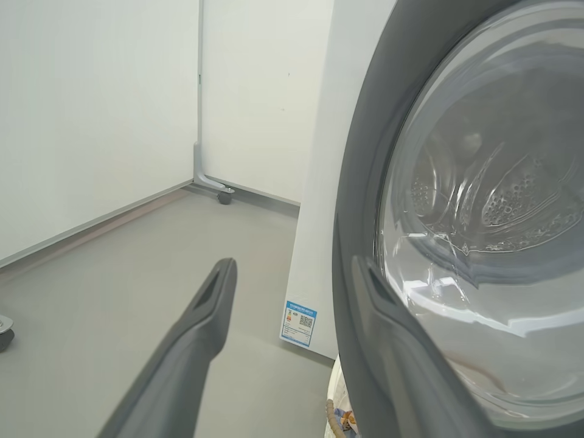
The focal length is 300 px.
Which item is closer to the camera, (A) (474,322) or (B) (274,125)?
(A) (474,322)

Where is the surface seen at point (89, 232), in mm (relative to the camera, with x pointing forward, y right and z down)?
(901, -622, 40)

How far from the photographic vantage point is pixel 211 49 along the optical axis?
37.55 inches

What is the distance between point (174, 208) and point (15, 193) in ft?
1.686

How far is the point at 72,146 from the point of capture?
2.291 ft

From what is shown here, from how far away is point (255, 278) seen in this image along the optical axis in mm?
829

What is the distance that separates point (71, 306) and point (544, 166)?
910 millimetres

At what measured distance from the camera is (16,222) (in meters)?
0.637

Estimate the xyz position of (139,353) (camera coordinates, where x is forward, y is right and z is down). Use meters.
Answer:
(0.588, -0.302, 0.267)

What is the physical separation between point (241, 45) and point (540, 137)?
33.27 inches

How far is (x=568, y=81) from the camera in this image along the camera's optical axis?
0.316 meters

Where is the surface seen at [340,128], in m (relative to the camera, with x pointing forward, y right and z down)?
(0.401, 0.065, -0.122)

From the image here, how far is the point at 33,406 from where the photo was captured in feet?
1.546

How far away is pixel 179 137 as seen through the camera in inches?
40.11

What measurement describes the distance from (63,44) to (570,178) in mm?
934

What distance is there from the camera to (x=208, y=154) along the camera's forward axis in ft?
3.690

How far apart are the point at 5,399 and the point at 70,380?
0.313 feet

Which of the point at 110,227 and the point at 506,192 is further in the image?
the point at 110,227

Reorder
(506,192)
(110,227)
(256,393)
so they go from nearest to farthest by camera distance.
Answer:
(506,192)
(256,393)
(110,227)

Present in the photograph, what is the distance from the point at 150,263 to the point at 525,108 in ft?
2.823

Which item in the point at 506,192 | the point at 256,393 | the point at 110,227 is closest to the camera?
the point at 506,192

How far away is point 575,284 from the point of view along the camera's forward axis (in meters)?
0.401

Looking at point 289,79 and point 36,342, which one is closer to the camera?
point 36,342
